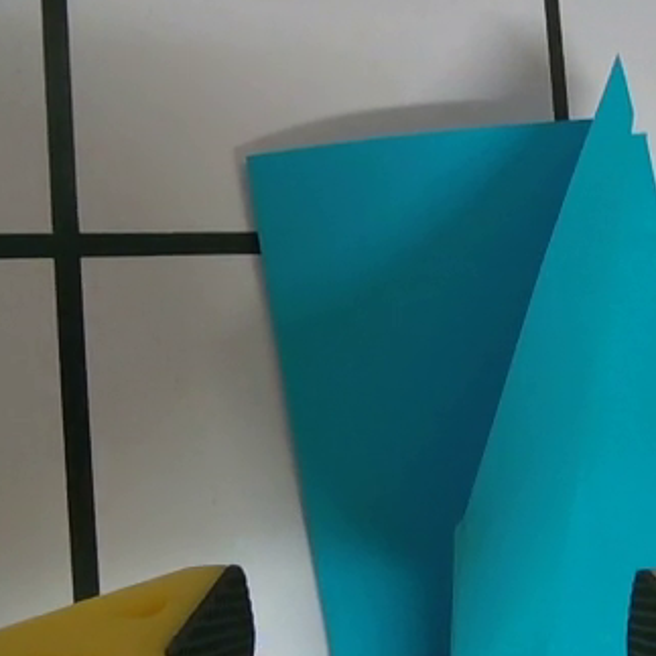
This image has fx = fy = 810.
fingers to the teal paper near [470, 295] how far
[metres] 0.076 metres
